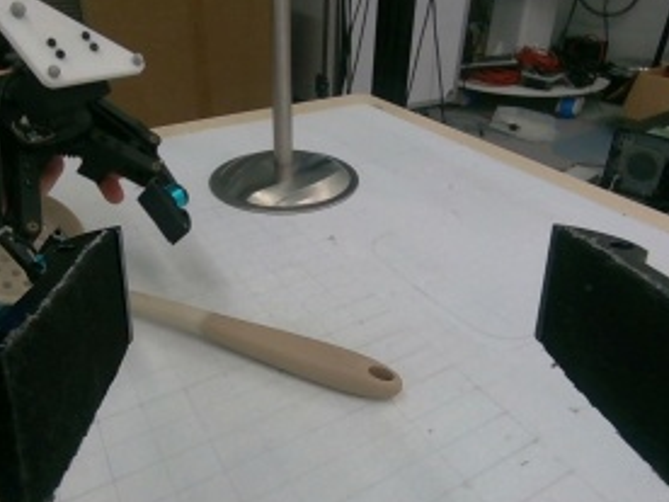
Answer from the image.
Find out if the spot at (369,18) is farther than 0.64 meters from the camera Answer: yes
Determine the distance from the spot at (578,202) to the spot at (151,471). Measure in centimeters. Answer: 42.7 centimeters
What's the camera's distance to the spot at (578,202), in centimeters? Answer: 50.2 centimeters
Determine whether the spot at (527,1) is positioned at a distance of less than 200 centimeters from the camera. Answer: no
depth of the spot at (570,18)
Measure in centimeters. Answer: 364.3 centimeters
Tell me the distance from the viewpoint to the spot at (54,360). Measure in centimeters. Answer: 6.7 centimeters
